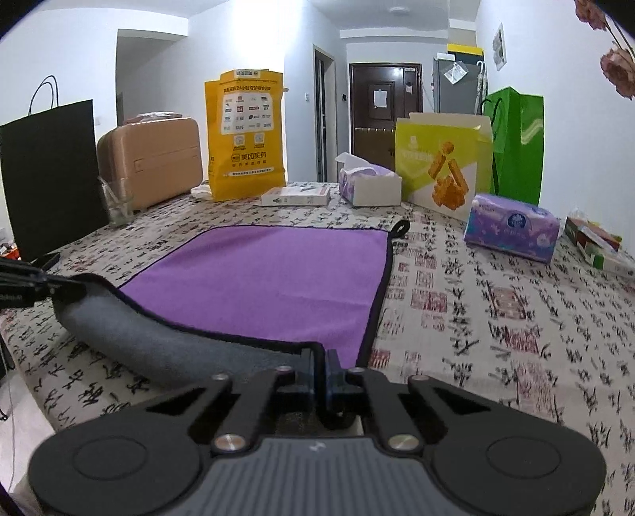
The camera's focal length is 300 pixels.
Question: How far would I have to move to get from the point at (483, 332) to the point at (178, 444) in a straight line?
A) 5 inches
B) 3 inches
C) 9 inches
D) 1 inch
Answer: C

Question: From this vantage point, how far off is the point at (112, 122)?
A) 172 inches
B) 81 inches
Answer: B

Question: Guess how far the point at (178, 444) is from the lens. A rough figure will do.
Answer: 2 inches

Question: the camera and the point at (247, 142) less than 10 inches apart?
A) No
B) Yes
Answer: A

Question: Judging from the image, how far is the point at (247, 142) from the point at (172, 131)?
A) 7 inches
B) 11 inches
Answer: B

